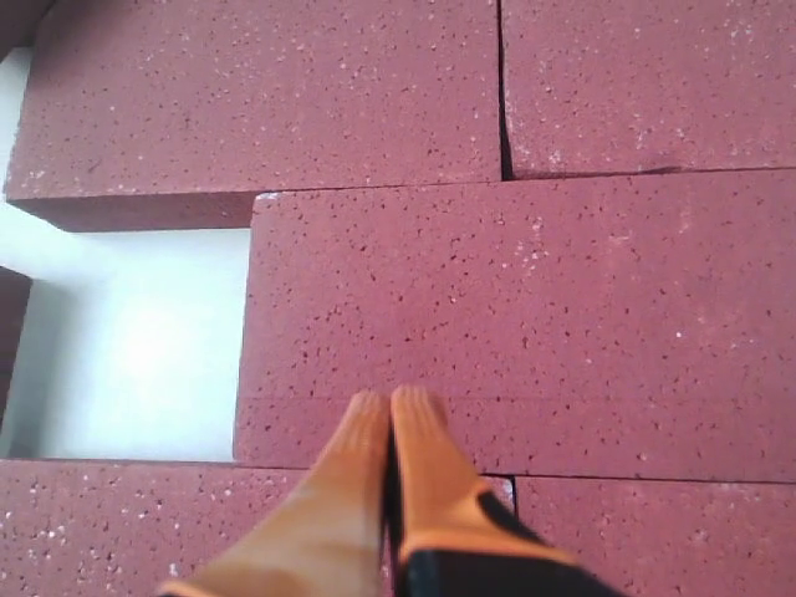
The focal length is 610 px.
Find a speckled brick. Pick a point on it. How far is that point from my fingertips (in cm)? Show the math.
Where the fingertips would meet: at (393, 435), depth ≈ 12.0 cm
Speckled brick: at (601, 323), depth ≈ 24.0 cm
Forward = object depth − fingertip depth = 24.0 − 12.0 = 12.0 cm
Right of the fingertips ≈ 8.1 cm
Down from the fingertips ≈ -1.2 cm
Distance = √(forward² + right² + down²) = √(12.0² + 8.1² + (-1.2)²) = 14.5 cm
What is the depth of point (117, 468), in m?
0.252
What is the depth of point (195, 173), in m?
0.286
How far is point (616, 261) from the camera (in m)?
0.246
